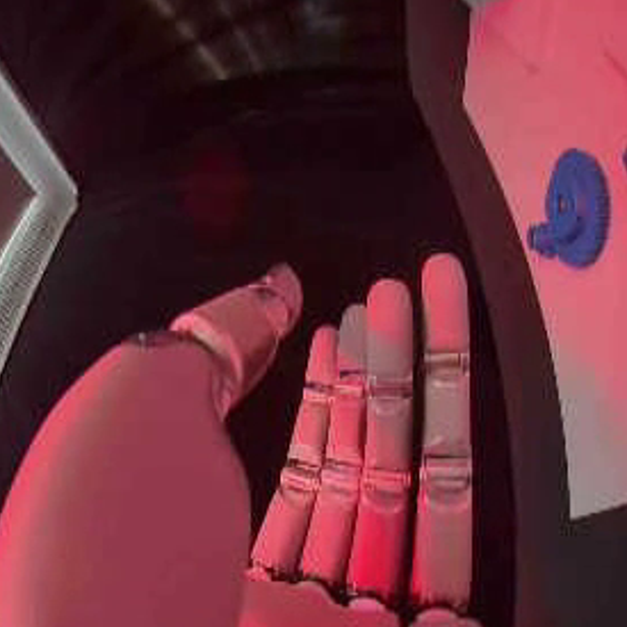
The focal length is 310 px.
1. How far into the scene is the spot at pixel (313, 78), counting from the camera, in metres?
1.158 m
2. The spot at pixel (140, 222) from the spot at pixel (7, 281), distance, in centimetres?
63.8 cm
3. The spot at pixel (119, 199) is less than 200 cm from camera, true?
Yes
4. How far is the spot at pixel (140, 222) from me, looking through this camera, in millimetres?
990 mm
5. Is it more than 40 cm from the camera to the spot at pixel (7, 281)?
Yes
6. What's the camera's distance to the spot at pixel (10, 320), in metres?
0.836 m
